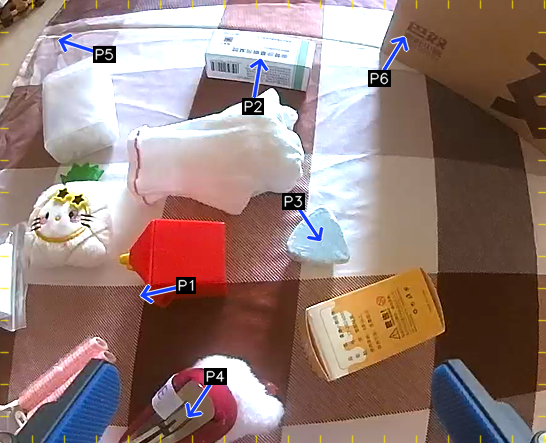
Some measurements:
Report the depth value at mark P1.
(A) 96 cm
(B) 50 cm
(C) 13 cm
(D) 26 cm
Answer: (D) 26 cm
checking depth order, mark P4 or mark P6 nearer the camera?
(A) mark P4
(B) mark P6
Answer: (A) mark P4
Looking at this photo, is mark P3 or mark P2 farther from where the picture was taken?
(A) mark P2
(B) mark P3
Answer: (A) mark P2
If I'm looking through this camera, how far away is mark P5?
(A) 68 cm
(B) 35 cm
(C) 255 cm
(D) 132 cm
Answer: (B) 35 cm
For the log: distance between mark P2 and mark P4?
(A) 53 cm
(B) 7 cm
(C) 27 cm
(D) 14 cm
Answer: (C) 27 cm
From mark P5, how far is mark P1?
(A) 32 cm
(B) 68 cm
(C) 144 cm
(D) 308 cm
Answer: (A) 32 cm
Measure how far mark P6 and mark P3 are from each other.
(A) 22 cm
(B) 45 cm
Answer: (A) 22 cm
